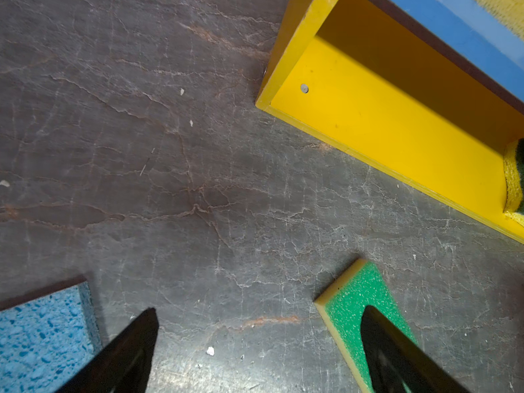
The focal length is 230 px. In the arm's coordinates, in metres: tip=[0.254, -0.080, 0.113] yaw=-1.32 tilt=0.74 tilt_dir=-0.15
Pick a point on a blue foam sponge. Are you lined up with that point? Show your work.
Blue foam sponge: at (25, 347)
Going straight down, the gripper lands at: (219, 279)
Error right in the image: about -0.120 m
Error up in the image: about -0.029 m
Image right, in the arm's axes = (cos(yaw), sin(yaw)) = (cos(-1.32), sin(-1.32)) = (0.248, -0.969)
Image up, in the arm's axes = (-sin(yaw), cos(yaw)) = (0.969, 0.248)
Move = error right * image right + error up * image up = -0.120 * (0.248, -0.969) + (-0.029) * (0.969, 0.248) = (-0.058, 0.109) m
New position = tip + move = (0.254, -0.080) + (-0.058, 0.109) = (0.196, 0.029) m
Length of the move = sqrt((-0.058)^2 + 0.109^2) = 0.123 m
Lined up (within 0.02 m)? 0.123 >= 0.02, so no
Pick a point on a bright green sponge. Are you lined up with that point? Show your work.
Bright green sponge: at (358, 289)
Going straight down, the gripper lands at: (219, 279)
Error right in the image: about 0.127 m
Error up in the image: about -0.013 m
Image right, in the arm's axes = (cos(yaw), sin(yaw)) = (cos(-1.32), sin(-1.32)) = (0.248, -0.969)
Image up, in the arm's axes = (-sin(yaw), cos(yaw)) = (0.969, 0.248)
Move = error right * image right + error up * image up = 0.127 * (0.248, -0.969) + (-0.013) * (0.969, 0.248) = (0.019, -0.126) m
New position = tip + move = (0.254, -0.080) + (0.019, -0.126) = (0.273, -0.206) m
Length of the move = sqrt(0.019^2 + (-0.126)^2) = 0.127 m
Lined up (within 0.02 m)? 0.127 >= 0.02, so no
